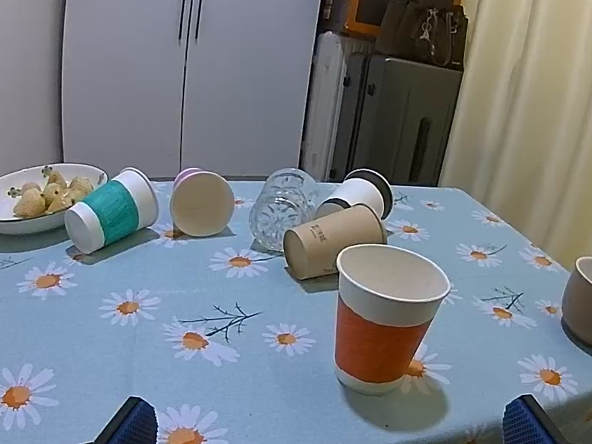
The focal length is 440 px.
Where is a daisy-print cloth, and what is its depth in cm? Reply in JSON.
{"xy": [120, 345], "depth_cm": 31.3}
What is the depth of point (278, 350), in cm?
34.0
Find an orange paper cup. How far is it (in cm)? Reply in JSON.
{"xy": [387, 321], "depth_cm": 27.0}
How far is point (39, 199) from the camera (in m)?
0.445
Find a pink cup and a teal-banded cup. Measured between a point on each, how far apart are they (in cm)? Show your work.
Pink cup: pixel (201, 201), depth: about 47.0 cm
Teal-banded cup: pixel (113, 217), depth: about 41.3 cm
Offset across the image: about 8.5 cm
Depth offset = 47.0 - 41.3 = 5.7 cm
Total distance = sqrt(offset across the image^2 + depth offset^2) = sqrt(8.5^2 + 5.7^2) = 10.2 cm
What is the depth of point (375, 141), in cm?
134.5
